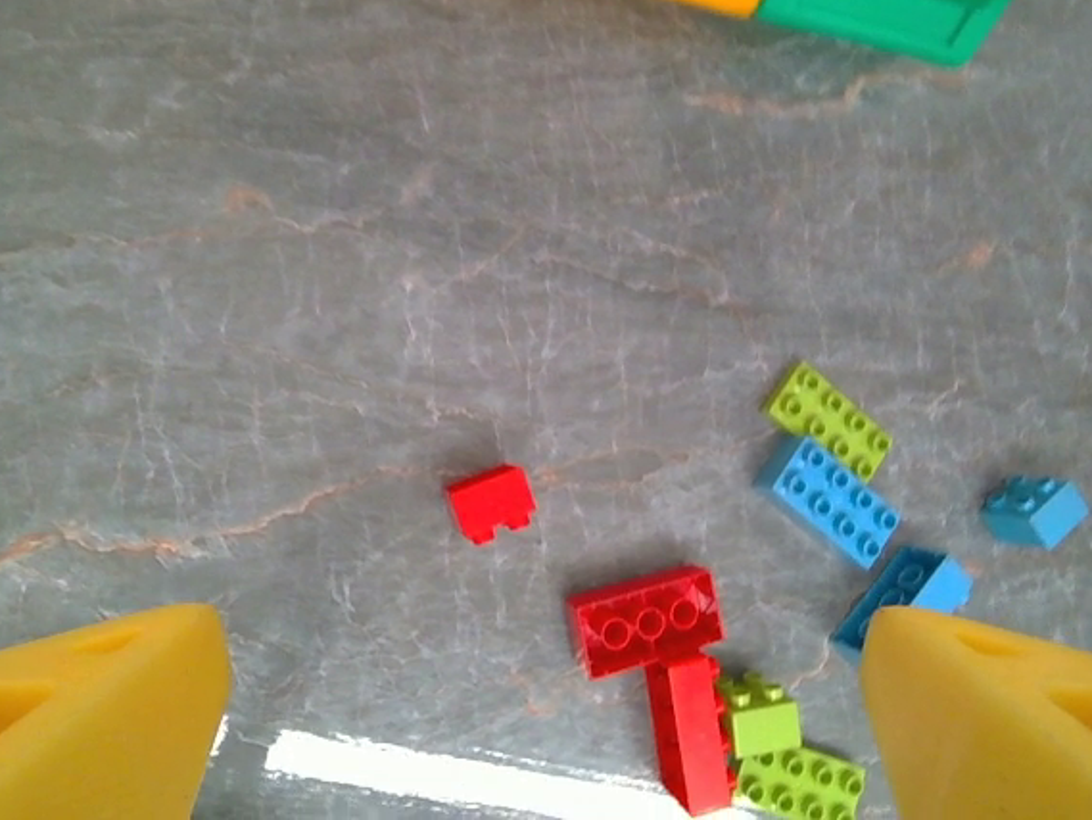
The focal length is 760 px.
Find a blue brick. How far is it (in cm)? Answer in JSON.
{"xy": [805, 479], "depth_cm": 35.0}
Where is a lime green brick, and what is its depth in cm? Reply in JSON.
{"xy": [805, 406], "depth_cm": 36.7}
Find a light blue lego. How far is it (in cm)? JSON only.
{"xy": [920, 578], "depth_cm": 35.6}
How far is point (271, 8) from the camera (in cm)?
33.7
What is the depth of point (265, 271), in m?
0.325
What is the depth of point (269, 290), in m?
0.325
